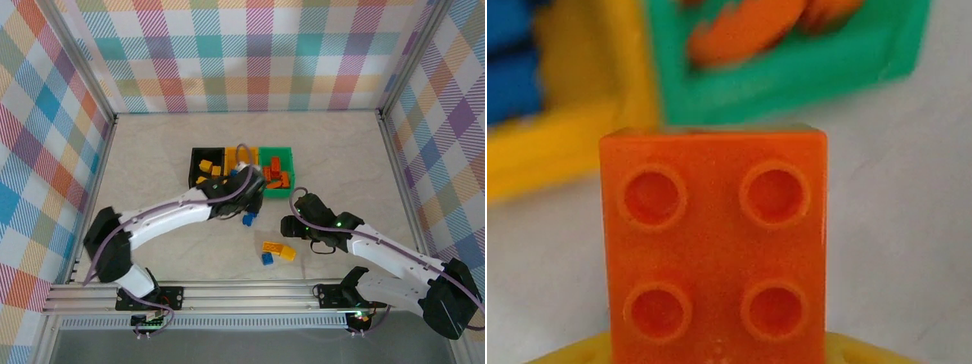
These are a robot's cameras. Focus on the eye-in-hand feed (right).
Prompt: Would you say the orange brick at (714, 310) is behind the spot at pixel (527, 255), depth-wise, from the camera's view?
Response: no

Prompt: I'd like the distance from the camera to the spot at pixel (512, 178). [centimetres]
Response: Maybe 18.9 centimetres.

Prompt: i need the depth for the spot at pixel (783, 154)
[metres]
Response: Estimated at 0.067 metres.

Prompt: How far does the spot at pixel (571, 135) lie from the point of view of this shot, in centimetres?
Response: I'd say 18.9 centimetres.

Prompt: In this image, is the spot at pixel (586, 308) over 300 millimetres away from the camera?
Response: no

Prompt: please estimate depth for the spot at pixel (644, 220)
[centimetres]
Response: About 6.6 centimetres.

